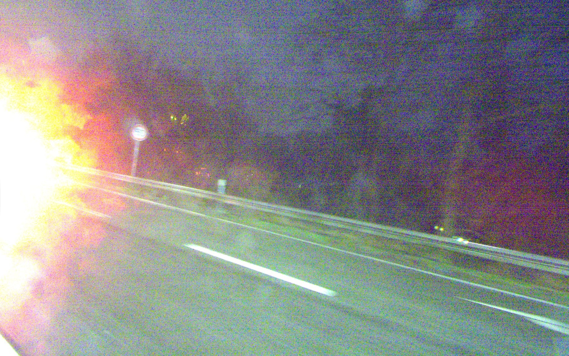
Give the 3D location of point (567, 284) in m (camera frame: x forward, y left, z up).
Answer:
(6.92, -6.66, -2.24)

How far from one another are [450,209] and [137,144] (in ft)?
46.9

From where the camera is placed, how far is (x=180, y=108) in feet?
73.0

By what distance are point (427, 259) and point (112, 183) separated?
51.0 feet

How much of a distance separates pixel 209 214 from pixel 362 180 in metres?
8.53

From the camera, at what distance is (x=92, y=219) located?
7.14 m

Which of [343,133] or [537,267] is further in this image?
[343,133]

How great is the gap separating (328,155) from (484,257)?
12226mm

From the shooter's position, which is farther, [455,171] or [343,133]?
[343,133]

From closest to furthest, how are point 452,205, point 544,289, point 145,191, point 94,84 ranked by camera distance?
point 544,289
point 452,205
point 145,191
point 94,84

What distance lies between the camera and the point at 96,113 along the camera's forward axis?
24.9 m

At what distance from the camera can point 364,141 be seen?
1754cm

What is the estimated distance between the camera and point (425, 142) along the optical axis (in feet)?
57.0

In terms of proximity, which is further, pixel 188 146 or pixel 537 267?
pixel 188 146

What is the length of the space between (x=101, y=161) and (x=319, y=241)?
21.8m

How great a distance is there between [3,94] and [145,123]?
4711cm

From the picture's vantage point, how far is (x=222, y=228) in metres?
8.50

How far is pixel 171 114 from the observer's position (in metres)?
19.0

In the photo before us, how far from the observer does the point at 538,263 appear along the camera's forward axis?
620 centimetres

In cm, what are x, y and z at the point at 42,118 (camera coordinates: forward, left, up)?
(2672, 2224, 589)

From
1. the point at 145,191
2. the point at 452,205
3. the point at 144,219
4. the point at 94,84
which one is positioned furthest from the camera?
the point at 94,84

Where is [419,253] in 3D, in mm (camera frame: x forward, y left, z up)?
(8351, -3827, -1856)

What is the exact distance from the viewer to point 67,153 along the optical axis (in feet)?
78.2
